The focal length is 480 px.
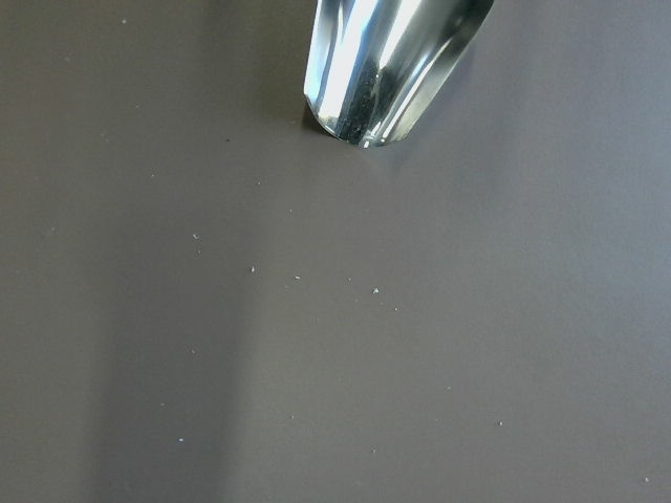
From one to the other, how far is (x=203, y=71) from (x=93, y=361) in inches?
7.79

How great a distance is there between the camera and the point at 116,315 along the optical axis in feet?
1.019

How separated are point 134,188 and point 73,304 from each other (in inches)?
3.31

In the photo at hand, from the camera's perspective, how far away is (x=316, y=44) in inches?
11.02

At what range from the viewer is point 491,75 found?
311mm

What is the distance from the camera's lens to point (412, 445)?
0.321 m

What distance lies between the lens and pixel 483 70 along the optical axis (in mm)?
311

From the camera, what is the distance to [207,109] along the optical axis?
0.307 meters

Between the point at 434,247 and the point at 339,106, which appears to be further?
the point at 434,247

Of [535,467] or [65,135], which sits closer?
[65,135]

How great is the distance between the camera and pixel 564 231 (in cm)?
31.8

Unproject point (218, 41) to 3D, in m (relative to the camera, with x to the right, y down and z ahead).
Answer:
(-0.074, -0.131, 0.305)

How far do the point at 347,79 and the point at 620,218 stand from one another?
7.85 inches

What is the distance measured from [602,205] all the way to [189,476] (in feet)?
1.061

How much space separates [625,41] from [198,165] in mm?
286

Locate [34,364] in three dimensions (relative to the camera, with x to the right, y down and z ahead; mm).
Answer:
(-194, 73, 310)

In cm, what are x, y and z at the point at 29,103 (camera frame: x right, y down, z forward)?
(-19.2, -9.2, 30.3)

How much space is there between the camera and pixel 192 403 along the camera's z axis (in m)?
0.315

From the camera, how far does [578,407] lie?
0.324m

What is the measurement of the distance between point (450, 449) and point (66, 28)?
36.5cm

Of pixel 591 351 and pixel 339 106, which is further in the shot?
pixel 591 351
